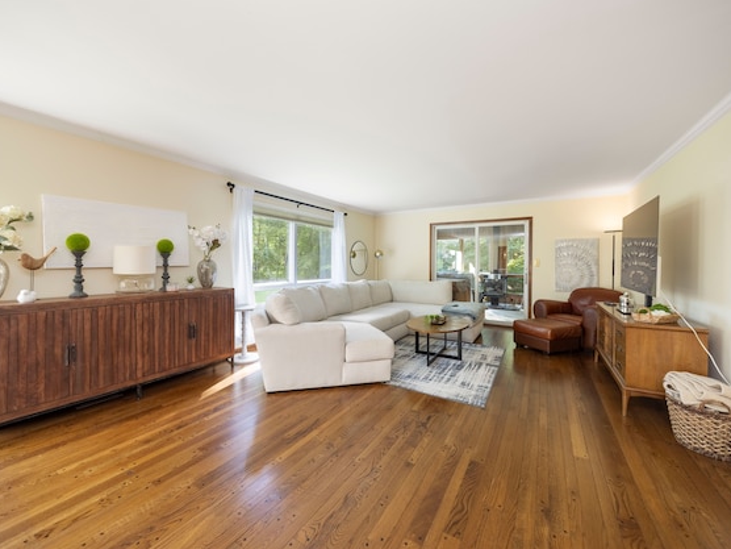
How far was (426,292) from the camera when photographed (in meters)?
6.08

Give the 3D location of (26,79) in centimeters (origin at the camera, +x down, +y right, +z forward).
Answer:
(-124, -216, 193)

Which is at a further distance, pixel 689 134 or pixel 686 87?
pixel 689 134

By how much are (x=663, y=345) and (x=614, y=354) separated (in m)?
0.56

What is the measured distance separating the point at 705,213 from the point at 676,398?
159cm

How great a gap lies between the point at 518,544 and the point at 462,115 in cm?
264

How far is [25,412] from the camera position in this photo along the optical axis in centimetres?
217

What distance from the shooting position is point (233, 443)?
2.19m

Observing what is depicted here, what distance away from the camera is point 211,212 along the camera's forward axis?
382 cm

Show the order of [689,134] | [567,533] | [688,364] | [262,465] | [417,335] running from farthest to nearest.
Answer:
[417,335] > [689,134] > [688,364] > [262,465] > [567,533]

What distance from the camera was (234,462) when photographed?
1.97 metres

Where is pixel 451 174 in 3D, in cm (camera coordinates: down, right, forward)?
(-129, 109, 419)

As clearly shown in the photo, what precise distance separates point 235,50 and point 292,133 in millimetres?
1106

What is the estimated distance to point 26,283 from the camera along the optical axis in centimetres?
243

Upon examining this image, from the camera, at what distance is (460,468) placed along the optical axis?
78.1 inches

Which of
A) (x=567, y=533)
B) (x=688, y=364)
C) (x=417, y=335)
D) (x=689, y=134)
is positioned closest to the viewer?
(x=567, y=533)

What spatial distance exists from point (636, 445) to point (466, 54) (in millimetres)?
2743

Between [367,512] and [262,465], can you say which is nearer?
[367,512]

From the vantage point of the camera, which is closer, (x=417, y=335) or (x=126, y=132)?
(x=126, y=132)

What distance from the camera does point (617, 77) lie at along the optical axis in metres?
2.05

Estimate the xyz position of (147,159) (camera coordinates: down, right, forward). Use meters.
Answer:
(-1.18, -2.25, 3.18)

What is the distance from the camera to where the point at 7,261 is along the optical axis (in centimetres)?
234

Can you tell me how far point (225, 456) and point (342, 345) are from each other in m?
1.44
